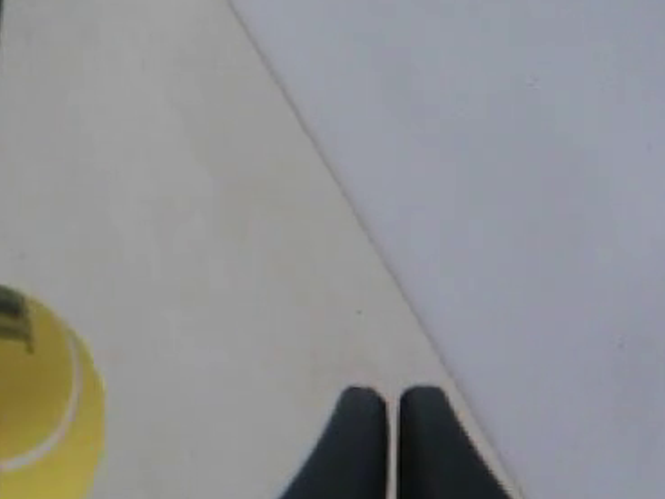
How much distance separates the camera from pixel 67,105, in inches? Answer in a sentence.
The camera is separated from pixel 67,105 by 25.2 in.
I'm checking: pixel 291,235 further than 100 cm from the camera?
No
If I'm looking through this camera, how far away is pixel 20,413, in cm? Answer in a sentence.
Seen from the camera, pixel 20,413 lies at a depth of 19.2 cm.
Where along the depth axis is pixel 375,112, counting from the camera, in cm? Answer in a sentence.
Pixel 375,112 has a depth from the camera of 61.8 cm.
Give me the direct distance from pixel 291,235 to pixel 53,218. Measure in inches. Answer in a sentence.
Pixel 53,218 lies at a distance from pixel 291,235 of about 5.9 in.
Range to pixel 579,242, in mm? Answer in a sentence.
Seen from the camera, pixel 579,242 lies at a depth of 443 mm.
